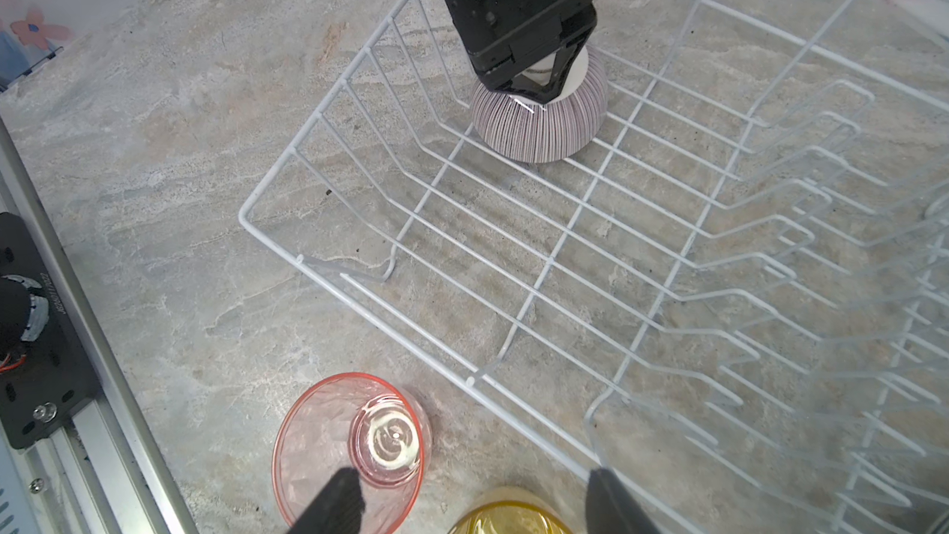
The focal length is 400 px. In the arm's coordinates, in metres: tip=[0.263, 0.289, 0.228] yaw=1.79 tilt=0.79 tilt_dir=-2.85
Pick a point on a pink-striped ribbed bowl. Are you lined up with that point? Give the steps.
Pink-striped ribbed bowl: pixel (538, 119)
Spot straight below the gripper: (489, 430)
Offset right in the image: about 0.040 m
Offset up in the image: about 0.201 m
Image right, in the arm's axes = (cos(yaw), sin(yaw)) = (cos(1.79), sin(1.79)) = (-0.217, 0.976)
Image up, in the arm's axes = (-sin(yaw), cos(yaw)) = (-0.976, -0.217)
Move = offset right * image right + offset up * image up = 0.040 * (-0.217, 0.976) + 0.201 * (-0.976, -0.217) = (-0.205, -0.005) m
Target = tip + move = (0.263, 0.289) + (-0.205, -0.005) = (0.058, 0.284) m
Length of the move = sqrt((-0.205)^2 + (-0.005)^2) = 0.205 m
Lined up (within 0.02 m)? 0.205 >= 0.02, so no
